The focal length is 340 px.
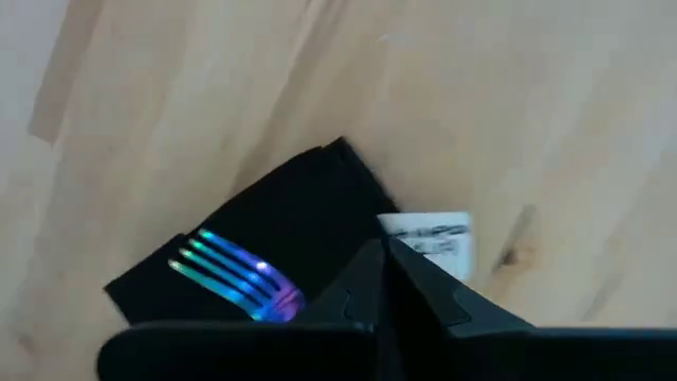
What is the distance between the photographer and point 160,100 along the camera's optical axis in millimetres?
162

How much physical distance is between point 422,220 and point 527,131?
0.220 ft

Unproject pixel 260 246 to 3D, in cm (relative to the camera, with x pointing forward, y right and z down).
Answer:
(15.8, -3.7, 2.4)

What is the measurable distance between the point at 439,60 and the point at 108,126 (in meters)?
0.16

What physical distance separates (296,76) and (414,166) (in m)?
0.07

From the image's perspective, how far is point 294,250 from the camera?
159 millimetres

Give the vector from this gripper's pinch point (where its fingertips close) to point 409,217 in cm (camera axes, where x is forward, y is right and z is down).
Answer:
(5.5, 2.3, -0.8)

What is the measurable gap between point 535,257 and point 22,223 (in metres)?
0.26

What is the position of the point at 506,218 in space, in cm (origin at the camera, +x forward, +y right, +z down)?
(17.0, 8.2, 1.2)

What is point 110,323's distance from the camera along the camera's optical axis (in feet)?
0.57

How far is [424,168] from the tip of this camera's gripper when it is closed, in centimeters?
7.2

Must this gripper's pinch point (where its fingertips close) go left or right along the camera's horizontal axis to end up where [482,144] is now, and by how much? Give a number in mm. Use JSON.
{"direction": "right", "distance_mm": 59}

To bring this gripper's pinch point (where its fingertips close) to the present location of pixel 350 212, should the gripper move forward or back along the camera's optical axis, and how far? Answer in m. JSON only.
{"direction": "forward", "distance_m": 0.048}

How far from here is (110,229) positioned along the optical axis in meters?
0.17

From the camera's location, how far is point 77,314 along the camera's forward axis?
174 mm

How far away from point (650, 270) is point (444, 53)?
152mm

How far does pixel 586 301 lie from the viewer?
0.574 feet

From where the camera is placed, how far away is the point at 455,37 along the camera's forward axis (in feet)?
0.53

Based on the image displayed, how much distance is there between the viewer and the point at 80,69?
0.16m

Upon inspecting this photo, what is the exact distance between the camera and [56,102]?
0.16 metres

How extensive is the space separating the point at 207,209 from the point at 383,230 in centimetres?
8.6

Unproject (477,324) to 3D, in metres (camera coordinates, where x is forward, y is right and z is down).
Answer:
(0.055, 0.022, 0.021)
